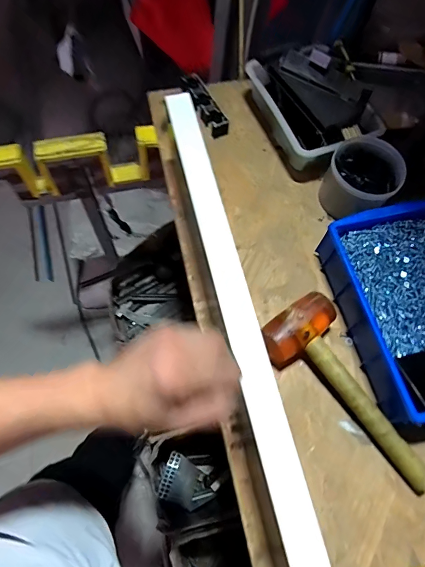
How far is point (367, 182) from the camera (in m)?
0.600
